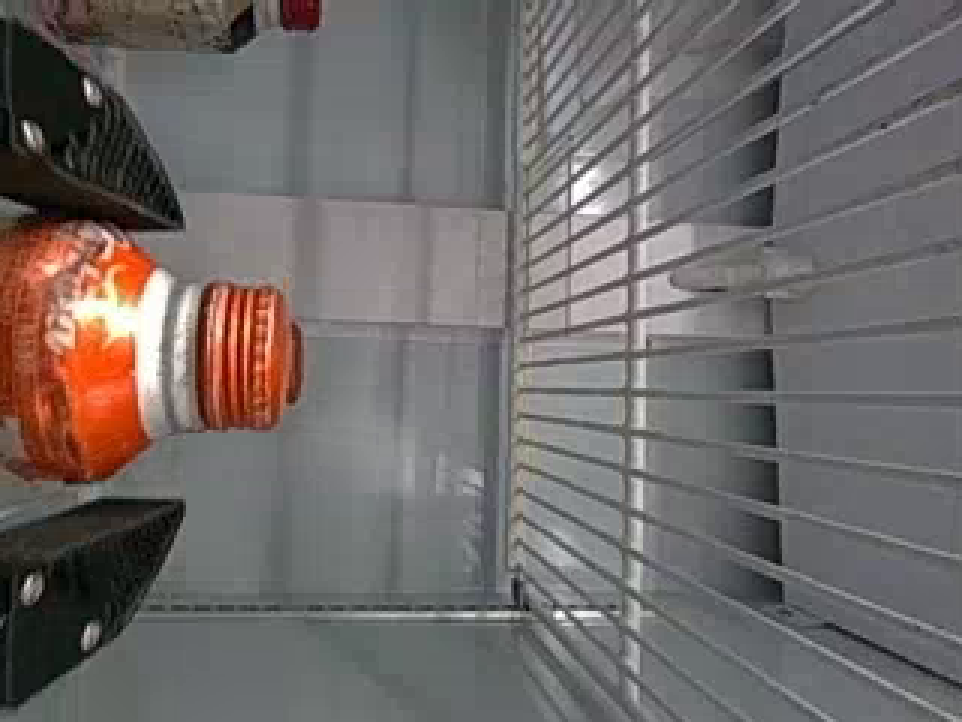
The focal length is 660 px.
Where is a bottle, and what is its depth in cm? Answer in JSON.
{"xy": [46, 356], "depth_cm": 13.4}
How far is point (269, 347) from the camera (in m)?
0.158
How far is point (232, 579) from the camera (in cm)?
43.3
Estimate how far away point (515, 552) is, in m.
0.439
